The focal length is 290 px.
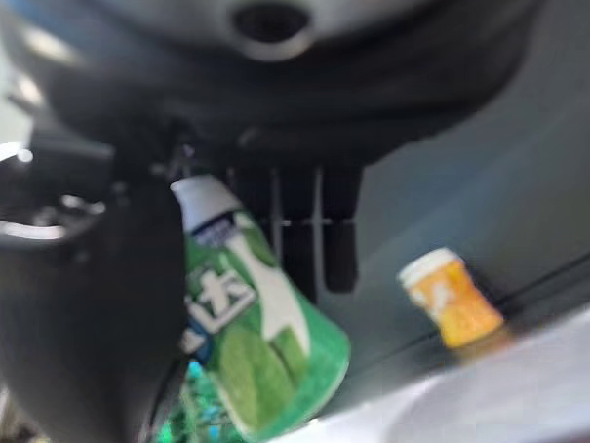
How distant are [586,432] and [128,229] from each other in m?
0.119

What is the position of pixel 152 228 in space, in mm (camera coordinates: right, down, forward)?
(-29, 2, 59)

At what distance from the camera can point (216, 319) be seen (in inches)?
2.94

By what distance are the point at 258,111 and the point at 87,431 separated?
0.073 m

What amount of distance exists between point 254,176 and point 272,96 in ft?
0.153

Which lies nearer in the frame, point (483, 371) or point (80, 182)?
point (80, 182)

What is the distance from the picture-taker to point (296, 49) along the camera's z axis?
48 mm

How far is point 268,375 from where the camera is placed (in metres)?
0.075

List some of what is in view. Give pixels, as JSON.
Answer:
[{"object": "orange bottle", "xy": [453, 301]}]

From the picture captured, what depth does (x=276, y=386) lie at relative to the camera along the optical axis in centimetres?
7.5

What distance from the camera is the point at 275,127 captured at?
58mm

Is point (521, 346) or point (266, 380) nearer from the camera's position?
point (266, 380)

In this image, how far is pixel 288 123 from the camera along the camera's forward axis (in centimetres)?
5.8

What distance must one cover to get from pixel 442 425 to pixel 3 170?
143 millimetres

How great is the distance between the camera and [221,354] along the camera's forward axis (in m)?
0.075

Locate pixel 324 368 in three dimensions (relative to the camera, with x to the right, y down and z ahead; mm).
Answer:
(8, 39, 77)

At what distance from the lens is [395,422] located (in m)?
0.120

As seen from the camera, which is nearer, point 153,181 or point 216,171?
point 153,181
